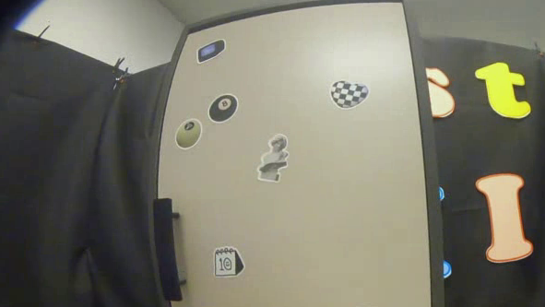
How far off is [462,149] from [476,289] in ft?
1.65

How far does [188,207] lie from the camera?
1.270 ft

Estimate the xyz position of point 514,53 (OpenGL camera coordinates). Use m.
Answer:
(0.833, 0.528, -0.806)

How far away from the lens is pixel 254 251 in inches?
13.51

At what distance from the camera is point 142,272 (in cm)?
92.1

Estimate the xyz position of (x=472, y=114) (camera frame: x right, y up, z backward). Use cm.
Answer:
(61.0, 17.9, -78.5)

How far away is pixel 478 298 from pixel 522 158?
0.55m

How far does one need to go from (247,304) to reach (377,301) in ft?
0.55

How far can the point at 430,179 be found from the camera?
0.29 metres

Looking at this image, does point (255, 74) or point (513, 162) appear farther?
point (513, 162)

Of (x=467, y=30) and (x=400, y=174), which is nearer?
(x=400, y=174)

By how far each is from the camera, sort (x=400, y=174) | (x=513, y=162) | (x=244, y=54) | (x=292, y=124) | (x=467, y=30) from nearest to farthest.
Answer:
(x=400, y=174)
(x=292, y=124)
(x=244, y=54)
(x=513, y=162)
(x=467, y=30)

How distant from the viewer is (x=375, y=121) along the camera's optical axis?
0.33 meters

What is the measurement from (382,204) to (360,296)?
0.13 meters

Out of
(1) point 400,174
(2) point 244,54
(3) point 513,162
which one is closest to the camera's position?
(1) point 400,174

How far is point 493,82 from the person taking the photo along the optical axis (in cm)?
79.5

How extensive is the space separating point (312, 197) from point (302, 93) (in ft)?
0.50

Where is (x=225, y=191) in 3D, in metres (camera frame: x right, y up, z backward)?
(-0.061, -0.051, -0.374)

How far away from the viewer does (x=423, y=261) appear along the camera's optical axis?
0.27m

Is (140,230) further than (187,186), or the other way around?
(140,230)

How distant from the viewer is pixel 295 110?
37.1 cm

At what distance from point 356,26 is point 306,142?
8.25 inches

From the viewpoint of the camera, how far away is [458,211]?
2.340 feet
